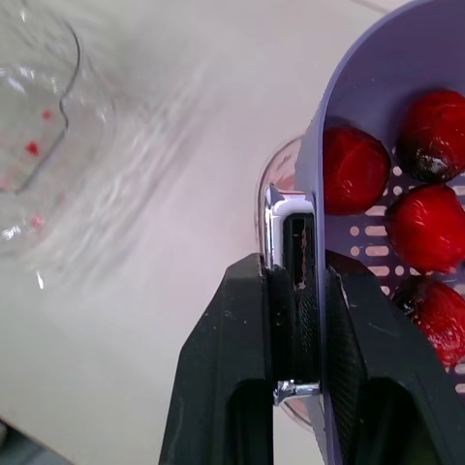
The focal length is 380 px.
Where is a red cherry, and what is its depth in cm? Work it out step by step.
Pixel: (357, 164)
Edges: (357, 129), (357, 213)
Size in pixels = 213 - 129 = 84 px
True size ~ 2.6 cm
Depth = focal length * true size / size in pixels = 380 * 2.6 / 84 = 11.8 cm
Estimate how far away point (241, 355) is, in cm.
6.0
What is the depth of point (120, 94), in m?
0.277
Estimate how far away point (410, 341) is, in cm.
6.2
